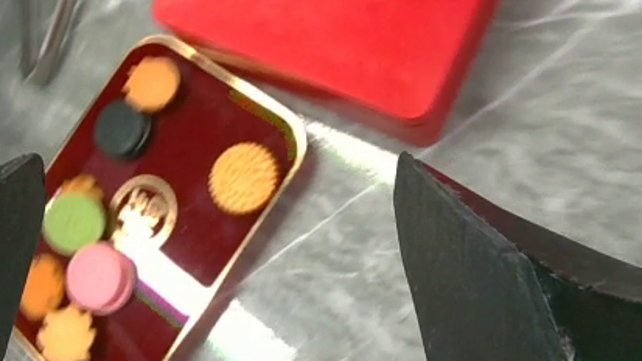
**Question:** How wide is the pink cookie at [98, 273] where the fingers would close on it?
a: 151 mm
b: 50 mm
c: 87 mm
**Answer:** b

**Question:** Could you tell me how far apart the pink cookie at [98, 273] and the orange flower cookie at [64, 338] really are?
a: 186 mm
b: 96 mm
c: 50 mm
d: 26 mm
**Answer:** c

**Question:** Give me the range from the camera to the orange flower cookie at [64, 338].
a: 422 mm
b: 891 mm
**Answer:** a

